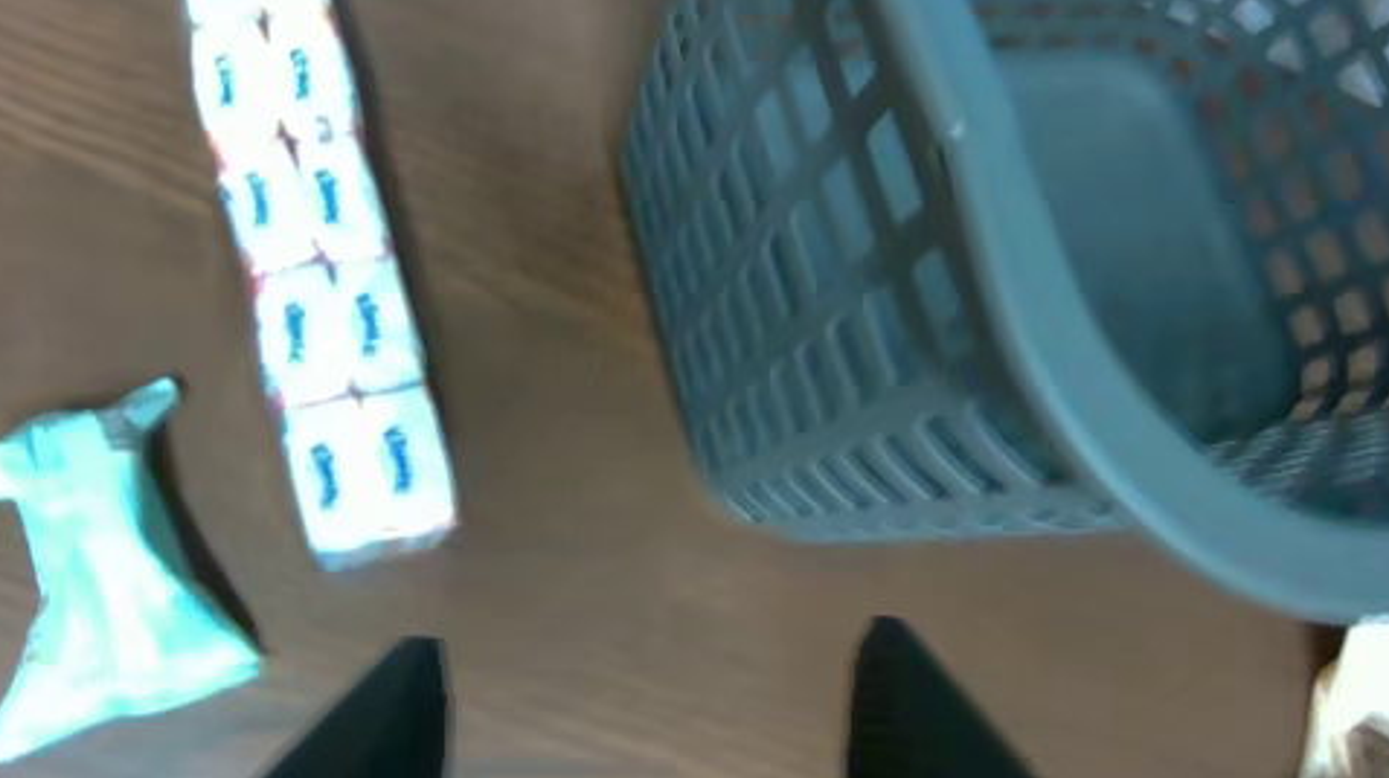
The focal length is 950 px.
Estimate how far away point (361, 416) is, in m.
0.332
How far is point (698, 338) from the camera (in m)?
0.381
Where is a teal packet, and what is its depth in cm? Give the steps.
Position in the image: (135, 651)
Edges: (34, 421), (126, 715)
Span in pixels = sqrt((126 - 34)**2 + (715 - 421)**2) = 308 px
Real span ~ 10.8 cm
Distance = focal length * real span / span in pixels = 950 * 10.8 / 308 = 33.3 cm
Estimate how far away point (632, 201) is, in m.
0.435
